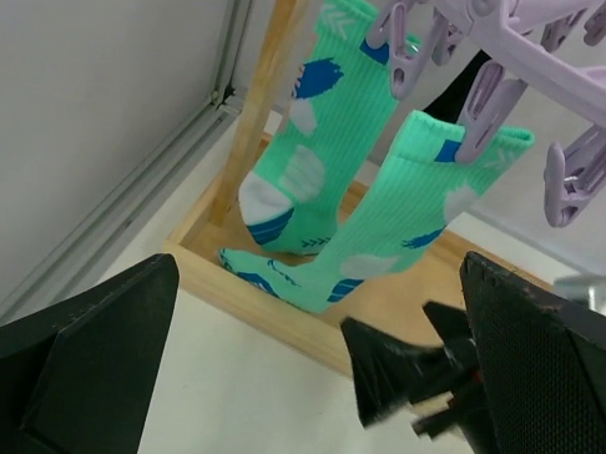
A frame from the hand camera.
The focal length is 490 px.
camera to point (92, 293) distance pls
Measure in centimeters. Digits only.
11.1
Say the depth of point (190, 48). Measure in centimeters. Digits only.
63.4
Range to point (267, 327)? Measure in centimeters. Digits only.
52.9
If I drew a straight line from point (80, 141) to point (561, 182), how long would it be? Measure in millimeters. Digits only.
449
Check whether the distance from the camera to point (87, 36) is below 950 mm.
Yes.
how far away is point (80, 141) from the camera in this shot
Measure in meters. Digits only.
0.500
